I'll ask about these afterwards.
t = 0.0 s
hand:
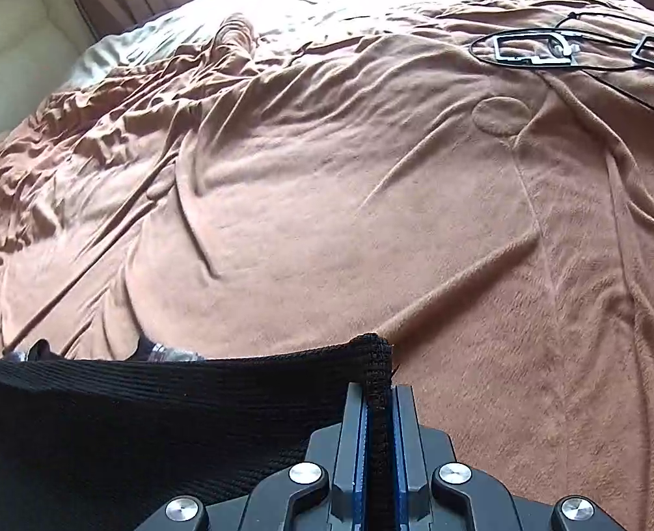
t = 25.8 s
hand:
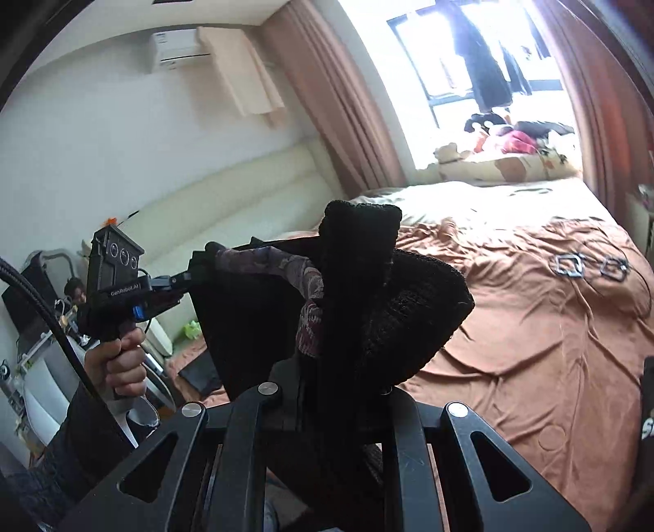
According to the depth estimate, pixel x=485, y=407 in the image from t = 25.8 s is 30 centimeters from the camera.
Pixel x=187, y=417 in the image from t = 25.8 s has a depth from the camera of 6 centimeters.
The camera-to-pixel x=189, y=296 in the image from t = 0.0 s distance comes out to 33 centimeters.
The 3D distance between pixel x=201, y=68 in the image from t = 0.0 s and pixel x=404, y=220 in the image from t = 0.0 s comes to 60 centimeters.
